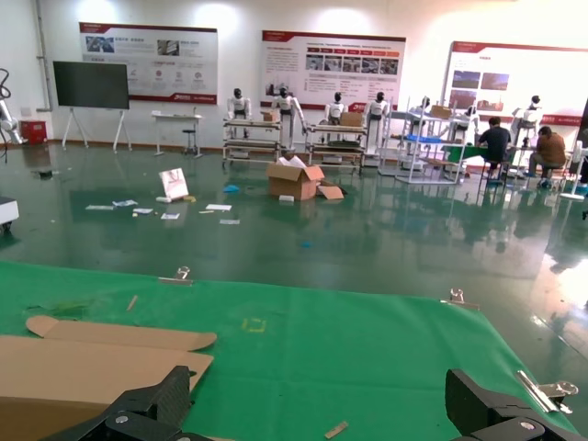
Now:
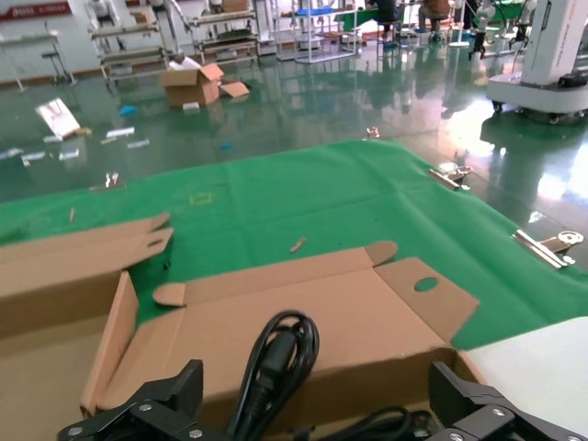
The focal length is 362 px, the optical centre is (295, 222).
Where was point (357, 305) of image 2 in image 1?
out of view
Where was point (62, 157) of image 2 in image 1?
[163, 217]
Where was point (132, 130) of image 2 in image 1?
[229, 207]
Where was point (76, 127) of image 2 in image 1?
[185, 193]
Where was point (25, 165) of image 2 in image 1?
[133, 216]
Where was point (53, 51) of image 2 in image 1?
[192, 129]
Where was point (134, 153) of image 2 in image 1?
[223, 229]
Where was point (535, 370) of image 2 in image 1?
out of view
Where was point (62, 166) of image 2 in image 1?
[162, 225]
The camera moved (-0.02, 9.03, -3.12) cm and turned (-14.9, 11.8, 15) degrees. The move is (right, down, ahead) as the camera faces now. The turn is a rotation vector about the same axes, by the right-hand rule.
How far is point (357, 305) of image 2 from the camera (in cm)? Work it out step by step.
Match in image 1: out of view, so can't triangulate
Depth by eye ≈ 36.2 cm
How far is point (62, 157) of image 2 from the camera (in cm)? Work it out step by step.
Match in image 1: (163, 217)
Lens distortion: small
Corrected for the turn = (163, 217) rotated by (14.9, -11.8, -15) degrees = (56, 166)
Parallax in y = 166 − 157 = 9 px, too small to triangulate
Depth by eye ≈ 316.9 cm
